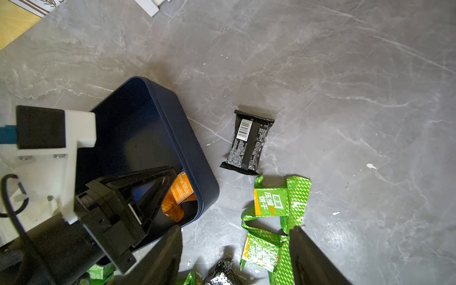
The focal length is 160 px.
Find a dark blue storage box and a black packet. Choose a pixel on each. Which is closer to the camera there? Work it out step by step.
Dark blue storage box: at (146, 137), depth ≈ 26.6 cm
Black packet: at (252, 126), depth ≈ 21.1 cm
Compare the depths: 21.1 < 26.6
Closer: black packet
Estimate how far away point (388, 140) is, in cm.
18.7
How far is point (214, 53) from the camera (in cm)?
24.2
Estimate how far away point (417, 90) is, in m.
0.181
